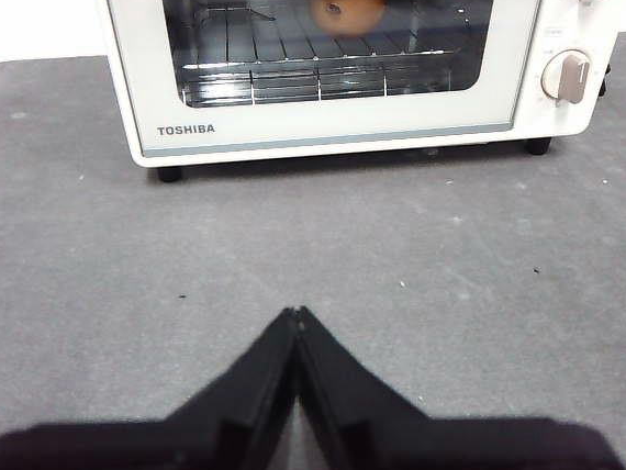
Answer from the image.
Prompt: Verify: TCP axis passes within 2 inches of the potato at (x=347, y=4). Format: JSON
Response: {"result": false}

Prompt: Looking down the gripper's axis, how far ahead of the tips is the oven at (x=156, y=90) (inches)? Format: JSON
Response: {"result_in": 10.0}

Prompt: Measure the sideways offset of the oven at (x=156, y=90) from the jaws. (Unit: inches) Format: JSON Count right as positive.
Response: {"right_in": -3.9}

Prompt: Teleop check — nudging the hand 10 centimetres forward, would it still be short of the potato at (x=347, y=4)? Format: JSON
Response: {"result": true}

